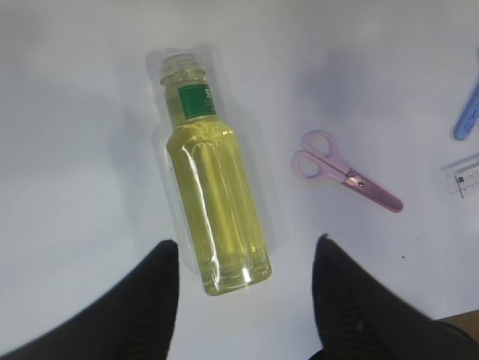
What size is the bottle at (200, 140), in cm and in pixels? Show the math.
Actual size ≈ 22.6 cm
Edge pixels: (177, 52), (240, 287)
Size in the image = √((240 - 177)² + (287 - 52)²) = 243 px
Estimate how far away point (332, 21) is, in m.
0.38
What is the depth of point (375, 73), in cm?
38.7
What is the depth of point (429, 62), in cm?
39.6
